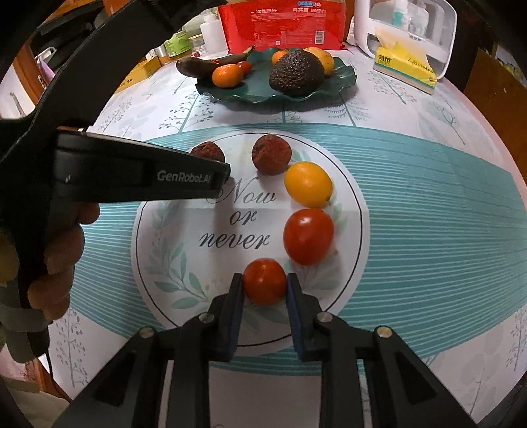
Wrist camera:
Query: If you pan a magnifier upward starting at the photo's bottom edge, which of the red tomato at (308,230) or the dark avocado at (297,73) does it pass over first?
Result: The red tomato
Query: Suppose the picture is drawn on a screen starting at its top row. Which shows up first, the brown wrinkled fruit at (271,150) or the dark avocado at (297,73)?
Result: The dark avocado
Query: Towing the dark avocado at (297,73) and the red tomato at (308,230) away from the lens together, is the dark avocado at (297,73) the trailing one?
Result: No
